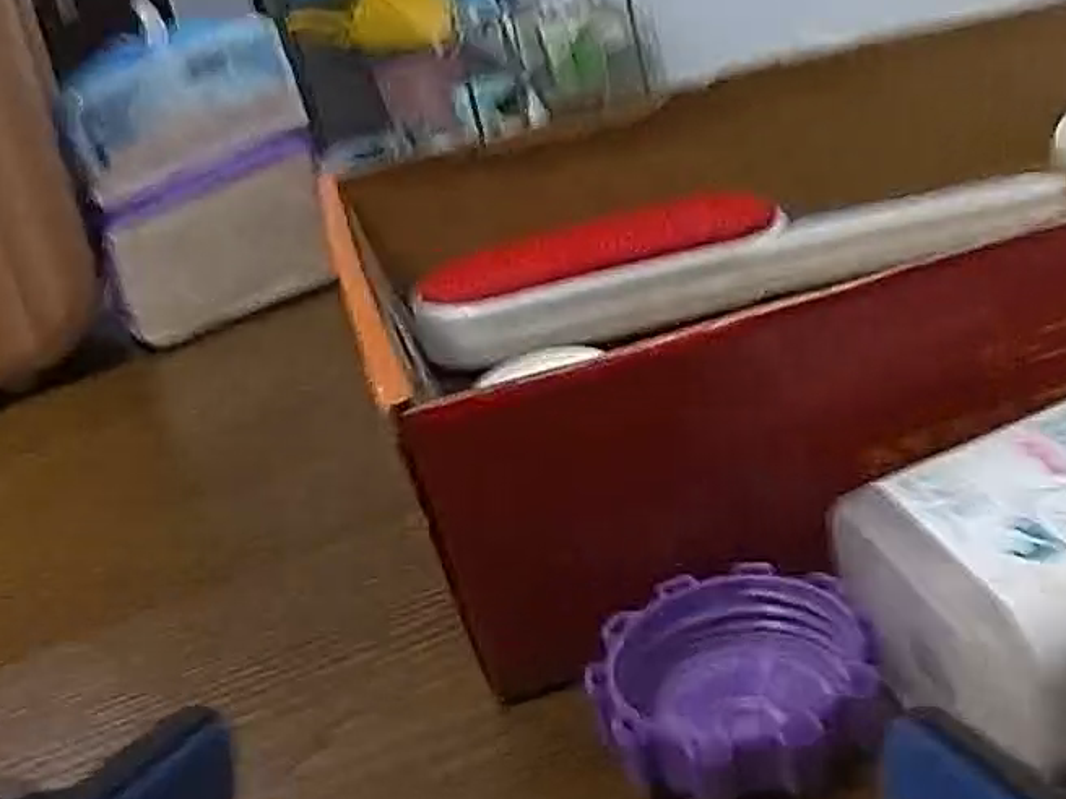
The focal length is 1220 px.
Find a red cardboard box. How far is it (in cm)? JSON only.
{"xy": [694, 452], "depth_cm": 24.1}
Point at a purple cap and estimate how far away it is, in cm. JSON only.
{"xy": [738, 687], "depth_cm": 21.9}
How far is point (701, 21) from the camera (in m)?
1.92
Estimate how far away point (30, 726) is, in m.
0.28
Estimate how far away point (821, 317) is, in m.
0.23
